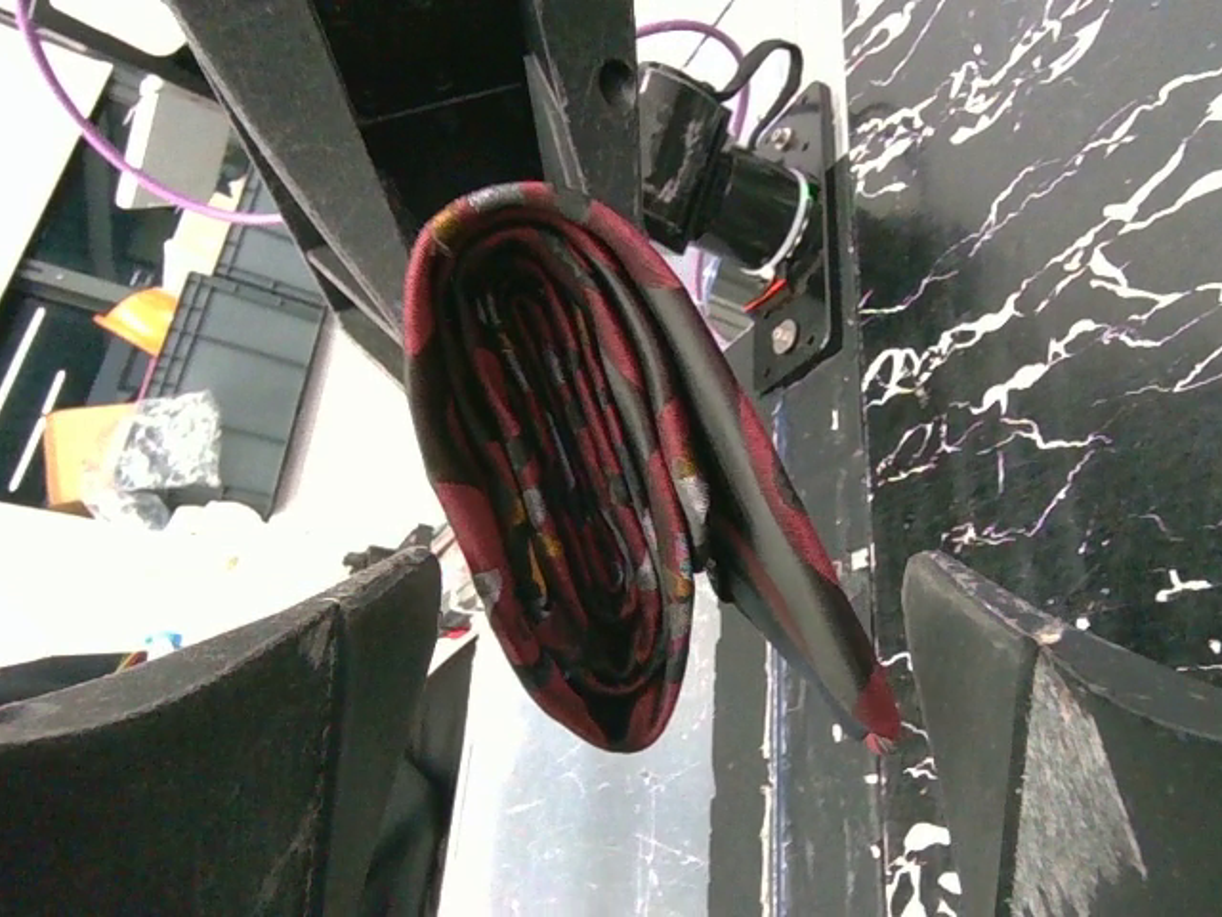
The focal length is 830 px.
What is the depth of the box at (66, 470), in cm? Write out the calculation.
Physical size: about 27.9 cm
Opposite edges: (50, 508), (93, 408)
Size in pixels = sqrt((93 - 50)^2 + (508 - 408)^2) = 109 px
Depth = focal length * physical size / size in pixels = 830 * 27.9 / 109 = 212.4 cm
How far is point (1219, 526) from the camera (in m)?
0.239
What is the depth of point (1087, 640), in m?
0.099
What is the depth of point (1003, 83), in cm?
36.8
